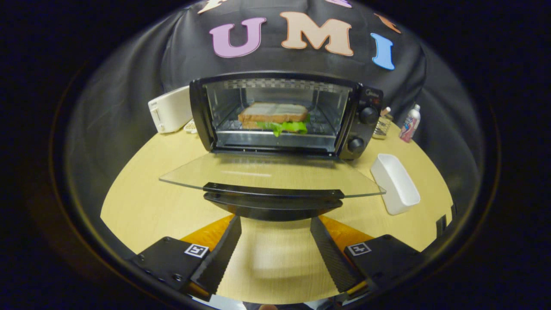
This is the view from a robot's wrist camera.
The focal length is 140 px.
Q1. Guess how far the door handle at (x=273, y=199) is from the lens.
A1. About 4.3 inches

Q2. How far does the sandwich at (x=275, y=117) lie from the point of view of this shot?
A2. About 9.0 inches

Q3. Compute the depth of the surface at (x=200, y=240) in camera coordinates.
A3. About 3.1 inches

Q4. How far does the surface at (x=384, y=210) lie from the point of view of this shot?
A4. About 7.7 inches

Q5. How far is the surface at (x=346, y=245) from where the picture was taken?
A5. About 3.0 inches

